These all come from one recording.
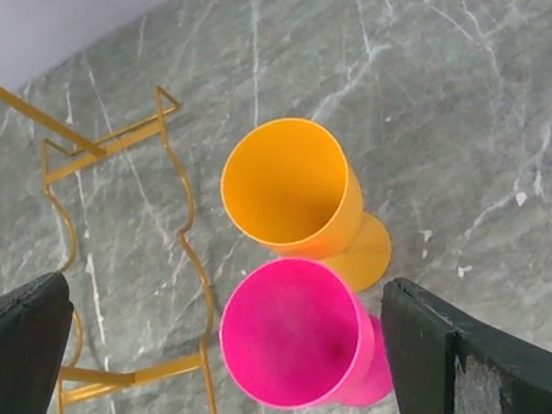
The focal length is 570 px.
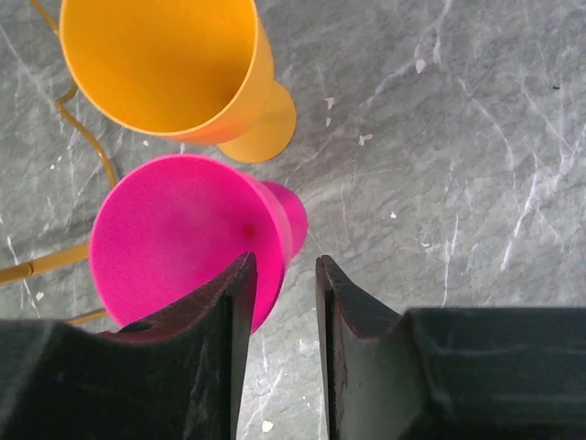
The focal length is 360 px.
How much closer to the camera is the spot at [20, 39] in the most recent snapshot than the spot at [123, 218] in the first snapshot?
26.9 centimeters
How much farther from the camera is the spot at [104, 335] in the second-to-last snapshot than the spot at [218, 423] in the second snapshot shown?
47.9 centimeters
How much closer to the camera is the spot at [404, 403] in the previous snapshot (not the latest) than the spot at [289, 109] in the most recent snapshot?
16.9 centimeters
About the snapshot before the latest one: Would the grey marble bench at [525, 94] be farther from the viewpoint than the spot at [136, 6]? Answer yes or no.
no
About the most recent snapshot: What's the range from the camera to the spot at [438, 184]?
about 29.4 centimeters
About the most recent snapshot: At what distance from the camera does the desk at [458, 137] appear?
about 29.0 centimeters
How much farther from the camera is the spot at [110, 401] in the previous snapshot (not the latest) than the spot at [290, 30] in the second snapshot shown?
22.7 centimeters
